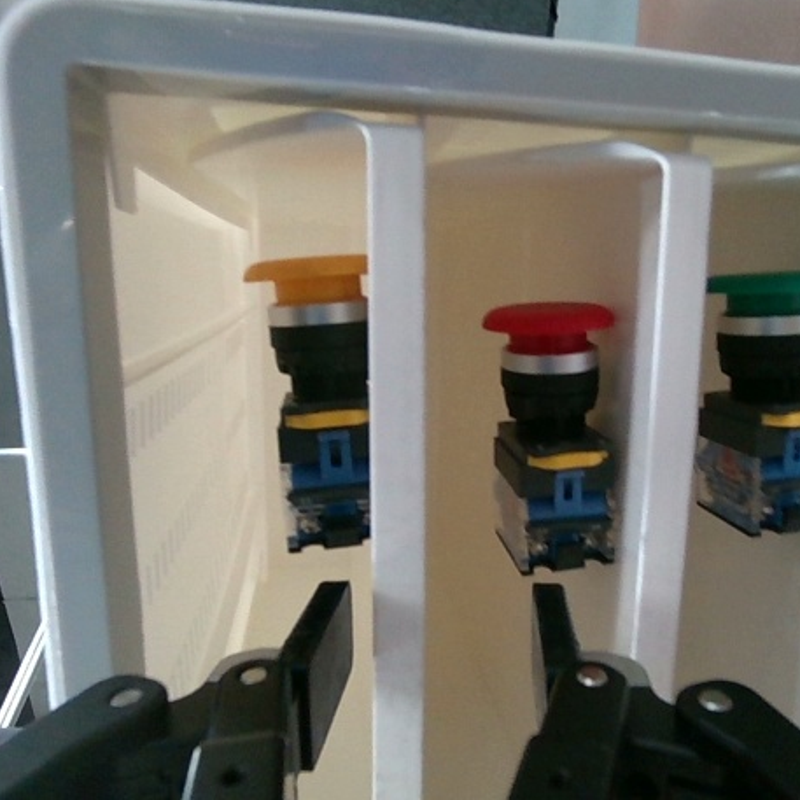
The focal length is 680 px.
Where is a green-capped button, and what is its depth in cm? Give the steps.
Pixel: (760, 293)
Opposite edges: (771, 272), (773, 315)
Apparent span = sqrt((773 - 771)^2 + (315 - 272)^2) = 43 px
True span ≈ 1.3 cm
Depth = focal length * true span / apparent span = 680 * 1.3 / 43 = 20.6 cm
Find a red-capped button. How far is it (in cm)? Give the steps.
Pixel: (541, 328)
Opposite edges: (484, 328), (606, 328)
Apparent span = 606 - 484 = 122 px
True span ≈ 3.5 cm
Depth = focal length * true span / apparent span = 680 * 3.5 / 122 = 19.5 cm
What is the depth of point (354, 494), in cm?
18.2
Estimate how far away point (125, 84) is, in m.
0.125
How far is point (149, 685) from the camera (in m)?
0.115
